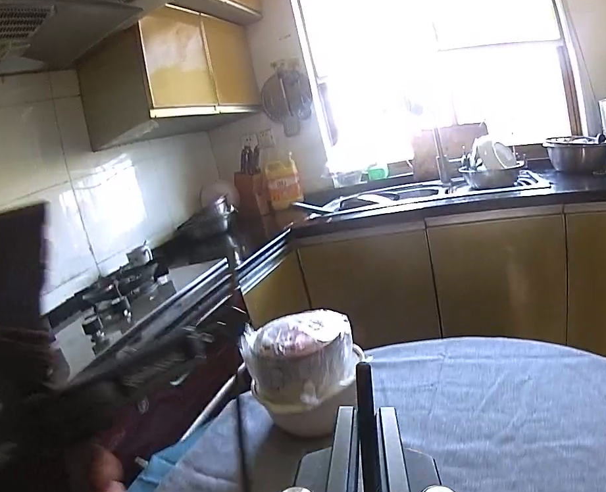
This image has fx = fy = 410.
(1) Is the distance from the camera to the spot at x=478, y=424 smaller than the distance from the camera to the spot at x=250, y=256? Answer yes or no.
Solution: yes
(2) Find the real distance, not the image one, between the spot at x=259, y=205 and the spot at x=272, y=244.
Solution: 636 mm
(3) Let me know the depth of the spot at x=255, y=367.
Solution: 578 mm
